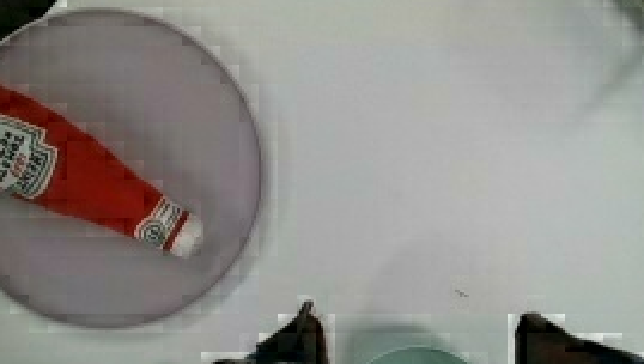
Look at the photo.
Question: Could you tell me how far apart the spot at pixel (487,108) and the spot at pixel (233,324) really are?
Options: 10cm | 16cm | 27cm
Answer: 27cm

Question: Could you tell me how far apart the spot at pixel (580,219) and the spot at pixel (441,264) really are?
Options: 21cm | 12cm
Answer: 12cm

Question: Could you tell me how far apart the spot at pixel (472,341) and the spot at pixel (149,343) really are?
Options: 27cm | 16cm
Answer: 27cm

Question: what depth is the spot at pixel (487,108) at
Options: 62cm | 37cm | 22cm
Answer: 62cm

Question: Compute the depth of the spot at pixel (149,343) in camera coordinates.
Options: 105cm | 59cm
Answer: 59cm

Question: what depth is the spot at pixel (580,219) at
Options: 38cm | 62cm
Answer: 62cm

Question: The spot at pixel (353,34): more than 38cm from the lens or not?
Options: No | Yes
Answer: Yes

